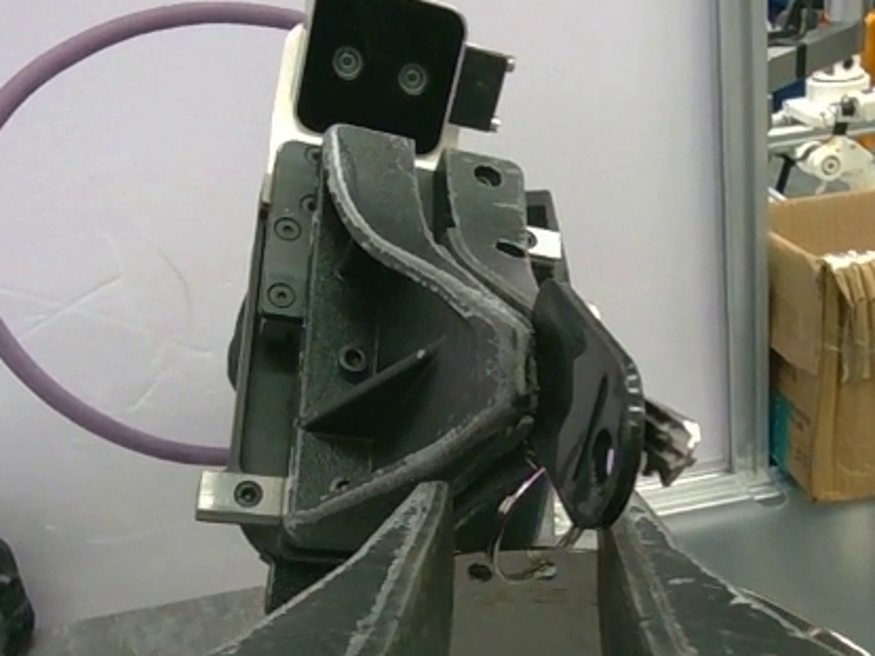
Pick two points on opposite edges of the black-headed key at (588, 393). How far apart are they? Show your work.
Real size ≈ 2.9 cm
Endpoints: (586, 528), (590, 309)
Size in the image = √((590 - 586)² + (528 - 309)²) = 219 px
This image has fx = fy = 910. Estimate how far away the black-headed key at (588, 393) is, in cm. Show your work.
Depth = focal length · real size / size in the image = 910 · 2.9 / 219 = 12.1 cm
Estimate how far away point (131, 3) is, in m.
0.56
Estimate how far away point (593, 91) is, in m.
0.63
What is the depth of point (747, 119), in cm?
63.5
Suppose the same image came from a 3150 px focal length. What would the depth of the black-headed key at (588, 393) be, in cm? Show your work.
Depth = focal length · real size / size in the image = 3150 · 2.9 / 219 = 41.7 cm
